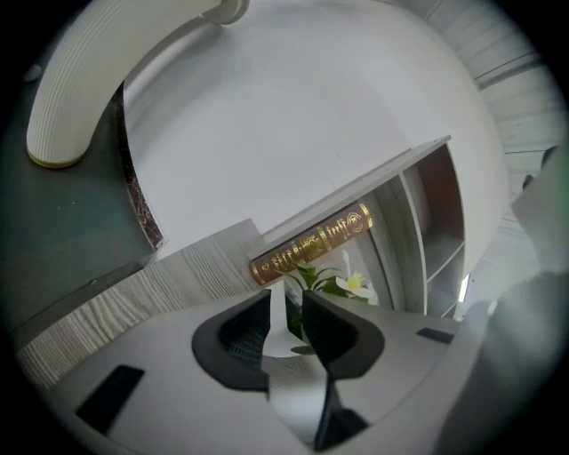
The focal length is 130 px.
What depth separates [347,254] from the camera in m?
0.374

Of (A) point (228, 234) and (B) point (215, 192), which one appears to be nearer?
(A) point (228, 234)

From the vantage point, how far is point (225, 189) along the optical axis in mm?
361

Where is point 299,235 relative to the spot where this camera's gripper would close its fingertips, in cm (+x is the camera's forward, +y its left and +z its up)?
(11.1, -1.4, 3.8)

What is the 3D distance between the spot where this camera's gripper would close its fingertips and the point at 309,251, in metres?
0.105

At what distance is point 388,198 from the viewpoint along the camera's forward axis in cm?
27.0

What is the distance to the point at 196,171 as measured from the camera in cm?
35.0

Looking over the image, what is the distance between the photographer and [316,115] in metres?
0.309

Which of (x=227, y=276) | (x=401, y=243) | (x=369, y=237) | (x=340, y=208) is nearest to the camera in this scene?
(x=227, y=276)

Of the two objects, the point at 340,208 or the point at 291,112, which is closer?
the point at 340,208

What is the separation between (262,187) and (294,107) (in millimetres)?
253

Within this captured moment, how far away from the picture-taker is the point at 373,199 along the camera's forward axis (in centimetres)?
32.6

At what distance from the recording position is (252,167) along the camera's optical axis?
1.137ft

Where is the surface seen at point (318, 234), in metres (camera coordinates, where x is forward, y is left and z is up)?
(0.209, -0.052, -0.012)

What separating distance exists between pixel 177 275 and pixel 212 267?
5.0 cm

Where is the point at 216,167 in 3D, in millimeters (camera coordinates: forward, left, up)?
(348, 203, 173)

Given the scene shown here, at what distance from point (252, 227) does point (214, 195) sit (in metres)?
0.155

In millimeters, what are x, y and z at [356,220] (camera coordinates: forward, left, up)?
(196, -111, 9)

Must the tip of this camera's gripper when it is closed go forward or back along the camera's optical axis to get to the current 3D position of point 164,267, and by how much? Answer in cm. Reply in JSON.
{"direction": "back", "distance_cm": 1.8}

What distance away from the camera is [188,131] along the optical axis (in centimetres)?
32.3

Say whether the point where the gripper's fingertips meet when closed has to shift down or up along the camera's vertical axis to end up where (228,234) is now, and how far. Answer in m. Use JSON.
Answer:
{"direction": "up", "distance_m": 0.040}

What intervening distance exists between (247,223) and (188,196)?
0.234 metres

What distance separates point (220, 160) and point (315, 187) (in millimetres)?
284

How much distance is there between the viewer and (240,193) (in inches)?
14.25

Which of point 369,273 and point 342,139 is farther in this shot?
point 369,273

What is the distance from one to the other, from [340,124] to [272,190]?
0.903ft

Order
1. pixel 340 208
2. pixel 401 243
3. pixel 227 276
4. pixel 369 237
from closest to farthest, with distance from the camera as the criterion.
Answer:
pixel 227 276 < pixel 340 208 < pixel 401 243 < pixel 369 237
